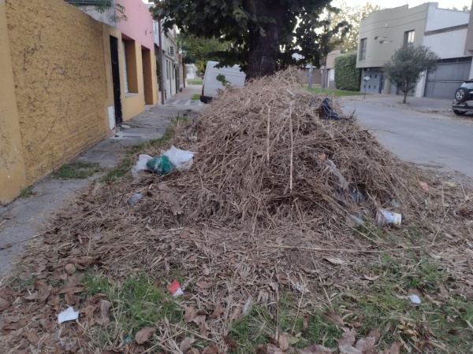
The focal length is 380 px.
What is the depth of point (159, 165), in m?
4.852
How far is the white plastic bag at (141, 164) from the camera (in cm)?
513.3
